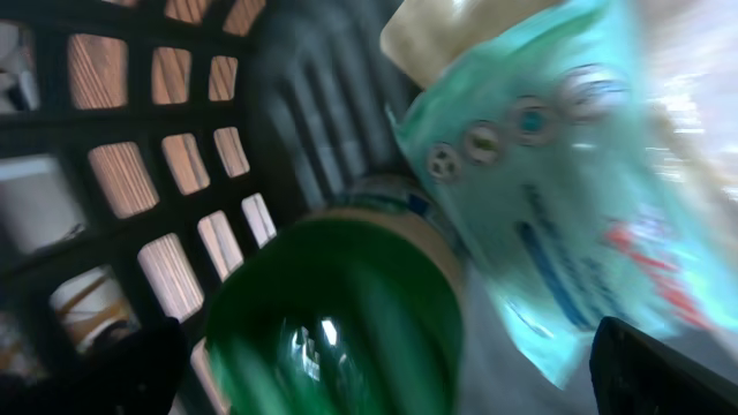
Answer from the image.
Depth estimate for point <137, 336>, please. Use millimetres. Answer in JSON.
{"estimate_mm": 81}
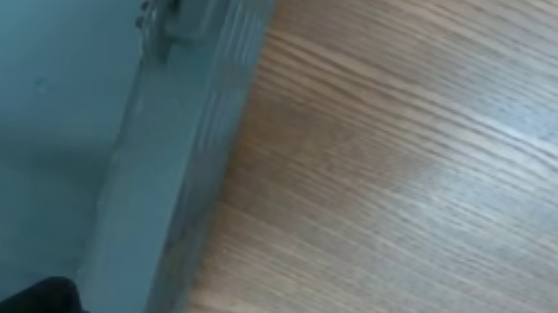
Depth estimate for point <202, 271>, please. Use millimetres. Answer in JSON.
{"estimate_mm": 452}
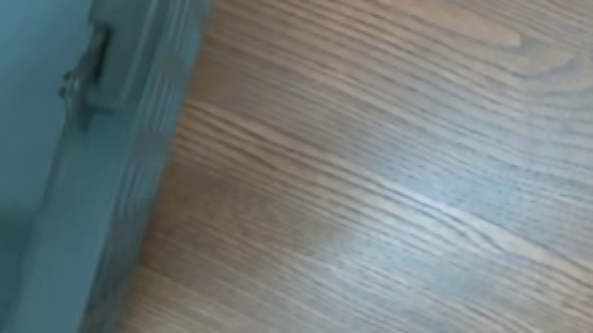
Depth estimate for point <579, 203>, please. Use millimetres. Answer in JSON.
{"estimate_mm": 431}
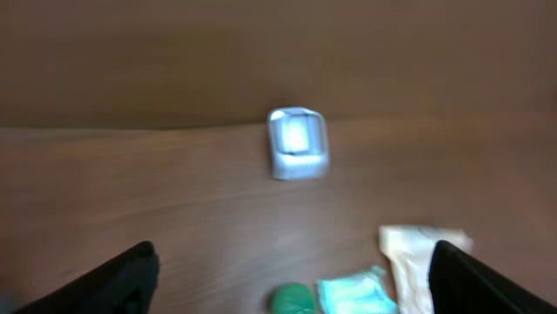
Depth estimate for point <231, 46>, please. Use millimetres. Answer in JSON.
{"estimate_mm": 447}
